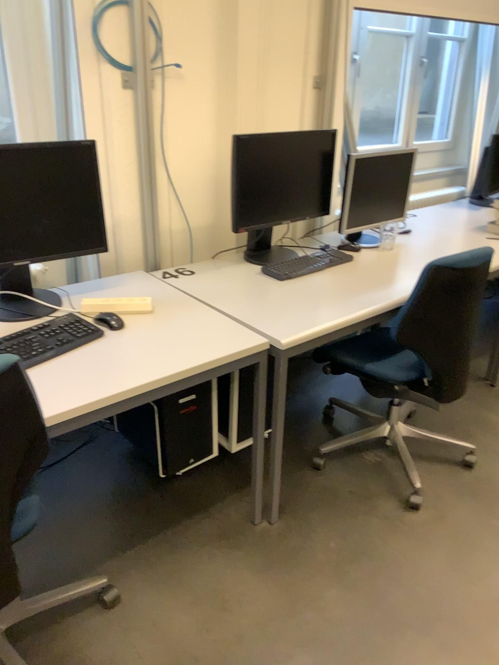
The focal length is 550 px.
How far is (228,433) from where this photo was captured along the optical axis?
207cm

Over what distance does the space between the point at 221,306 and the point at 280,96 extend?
114cm

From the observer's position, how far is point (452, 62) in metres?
4.02

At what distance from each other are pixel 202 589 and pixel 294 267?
1240 mm

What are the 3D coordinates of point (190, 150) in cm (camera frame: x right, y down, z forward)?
(-24, -73, 229)

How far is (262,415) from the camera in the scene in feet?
6.68

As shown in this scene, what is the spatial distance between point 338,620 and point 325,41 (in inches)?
92.2

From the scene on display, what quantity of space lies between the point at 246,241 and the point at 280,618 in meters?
1.42

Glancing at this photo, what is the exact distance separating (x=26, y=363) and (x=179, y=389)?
42 centimetres

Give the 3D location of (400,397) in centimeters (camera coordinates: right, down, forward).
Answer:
(61, 29, 222)

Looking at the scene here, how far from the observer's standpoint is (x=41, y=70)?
2328 mm

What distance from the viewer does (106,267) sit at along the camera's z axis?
2340 mm

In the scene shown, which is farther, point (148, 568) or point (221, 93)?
point (221, 93)

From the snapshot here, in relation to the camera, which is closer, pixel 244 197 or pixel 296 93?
pixel 244 197

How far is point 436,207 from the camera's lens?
139 inches

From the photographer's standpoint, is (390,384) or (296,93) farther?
(296,93)

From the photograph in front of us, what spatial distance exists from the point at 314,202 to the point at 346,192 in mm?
200

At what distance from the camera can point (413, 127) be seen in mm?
3953

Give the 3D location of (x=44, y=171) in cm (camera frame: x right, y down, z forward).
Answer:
(-63, -47, 169)

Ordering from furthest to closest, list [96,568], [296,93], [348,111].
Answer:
[348,111]
[296,93]
[96,568]

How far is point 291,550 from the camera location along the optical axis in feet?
6.08

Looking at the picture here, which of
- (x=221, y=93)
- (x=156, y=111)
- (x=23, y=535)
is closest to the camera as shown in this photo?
(x=23, y=535)

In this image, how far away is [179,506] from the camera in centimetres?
203
